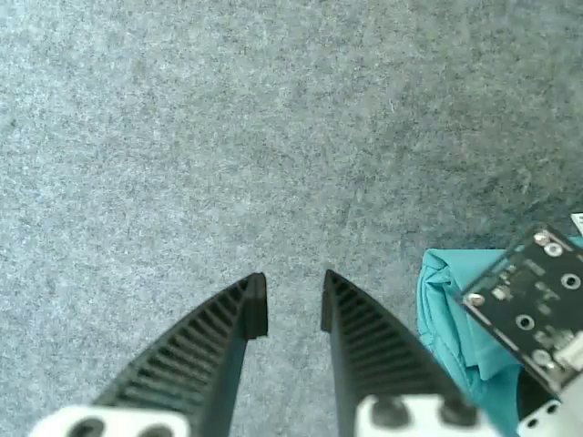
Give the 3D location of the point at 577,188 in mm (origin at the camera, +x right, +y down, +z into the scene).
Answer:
(177, -19, 252)

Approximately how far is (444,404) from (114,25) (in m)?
0.300

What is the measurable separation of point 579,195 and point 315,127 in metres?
0.168

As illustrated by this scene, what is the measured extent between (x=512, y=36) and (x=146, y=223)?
0.264 m

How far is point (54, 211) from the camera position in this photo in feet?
0.948

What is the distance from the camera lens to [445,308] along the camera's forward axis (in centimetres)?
24.6

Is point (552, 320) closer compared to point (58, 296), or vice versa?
point (552, 320)

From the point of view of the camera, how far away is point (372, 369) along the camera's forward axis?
0.295 feet

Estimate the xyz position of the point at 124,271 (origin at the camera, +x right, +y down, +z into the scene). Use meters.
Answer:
(-0.115, 0.036, 0.285)

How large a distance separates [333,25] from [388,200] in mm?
118

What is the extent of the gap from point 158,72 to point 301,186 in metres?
0.123

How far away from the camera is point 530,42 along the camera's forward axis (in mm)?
253

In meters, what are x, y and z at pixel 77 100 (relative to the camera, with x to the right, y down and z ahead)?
(-0.146, -0.082, 0.284)

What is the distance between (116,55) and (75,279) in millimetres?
157

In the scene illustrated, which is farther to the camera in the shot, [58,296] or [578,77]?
[58,296]

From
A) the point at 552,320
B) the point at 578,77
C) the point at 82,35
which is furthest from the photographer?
the point at 82,35

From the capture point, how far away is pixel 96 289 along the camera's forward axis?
288mm

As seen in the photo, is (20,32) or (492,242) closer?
(492,242)

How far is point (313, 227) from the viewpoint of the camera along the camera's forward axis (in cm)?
27.0

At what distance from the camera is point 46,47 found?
0.934ft

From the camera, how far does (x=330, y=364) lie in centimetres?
27.2

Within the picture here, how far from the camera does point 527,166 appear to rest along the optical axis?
0.255 m

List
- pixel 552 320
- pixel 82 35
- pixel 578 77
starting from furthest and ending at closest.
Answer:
pixel 82 35 > pixel 578 77 > pixel 552 320
